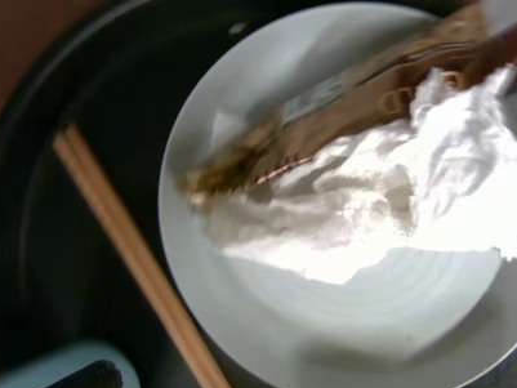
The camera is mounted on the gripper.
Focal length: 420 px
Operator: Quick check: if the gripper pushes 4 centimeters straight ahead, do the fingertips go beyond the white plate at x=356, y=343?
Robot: No
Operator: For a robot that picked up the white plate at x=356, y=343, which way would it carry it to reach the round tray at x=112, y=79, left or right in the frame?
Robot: left
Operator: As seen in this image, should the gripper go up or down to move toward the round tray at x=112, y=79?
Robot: up
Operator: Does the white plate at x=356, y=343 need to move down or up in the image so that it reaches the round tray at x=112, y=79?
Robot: up
